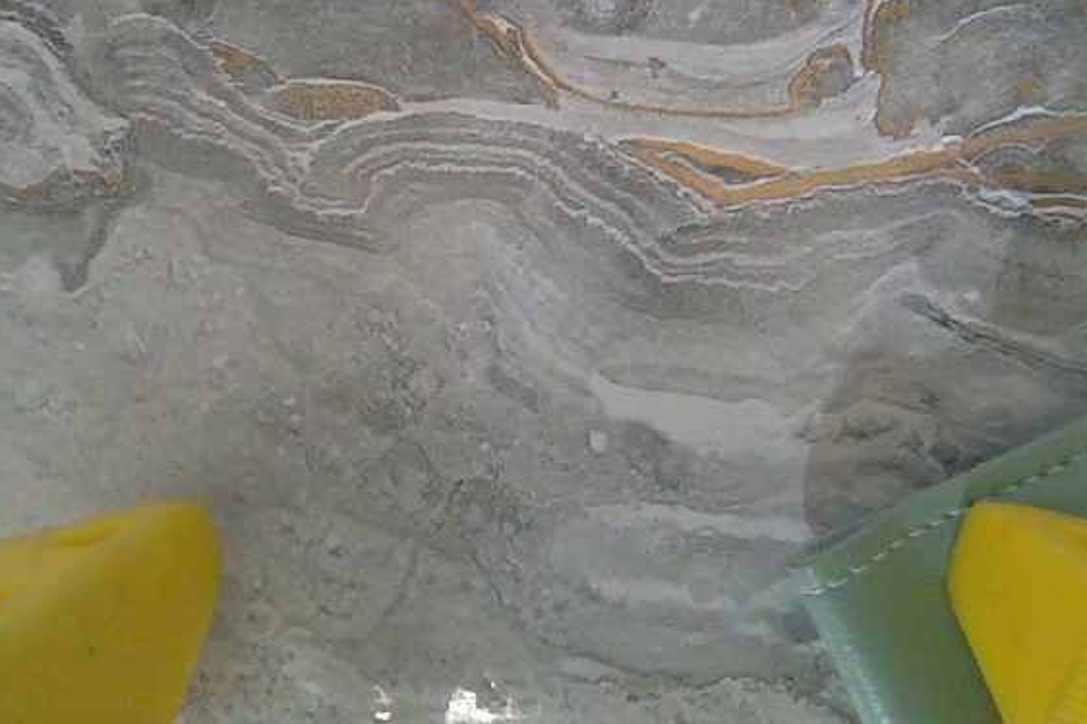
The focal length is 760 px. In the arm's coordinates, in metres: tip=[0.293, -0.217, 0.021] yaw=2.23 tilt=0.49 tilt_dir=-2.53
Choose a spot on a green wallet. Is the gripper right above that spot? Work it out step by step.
Green wallet: pixel (871, 579)
Going straight down, the gripper lands at: (587, 527)
Offset right in the image: about 0.035 m
Offset up in the image: about -0.004 m
Image right, in the arm's axes = (cos(yaw), sin(yaw)) = (cos(2.23), sin(2.23)) = (-0.612, 0.790)
Image up, in the arm's axes = (-sin(yaw), cos(yaw)) = (-0.790, -0.612)
Move = offset right * image right + offset up * image up = 0.035 * (-0.612, 0.790) + (-0.004) * (-0.790, -0.612) = (-0.018, 0.030) m
Goal = tip + move = (0.293, -0.217) + (-0.018, 0.030) = (0.275, -0.187) m
Distance to move = sqrt((-0.018)^2 + 0.030^2) = 0.035 m
Lined up (within 0.02 m)? 0.035 >= 0.02, so no
